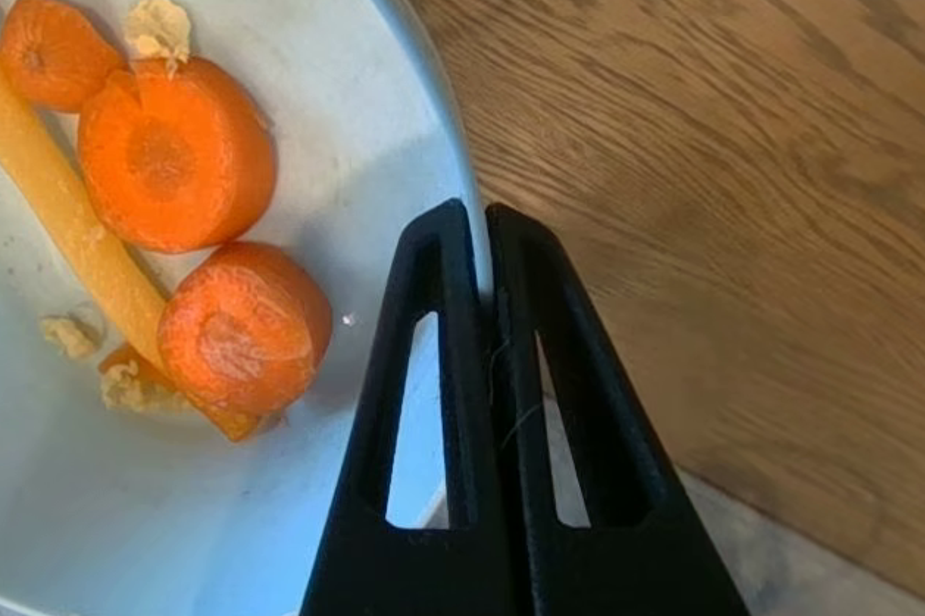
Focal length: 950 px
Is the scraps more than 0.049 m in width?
no
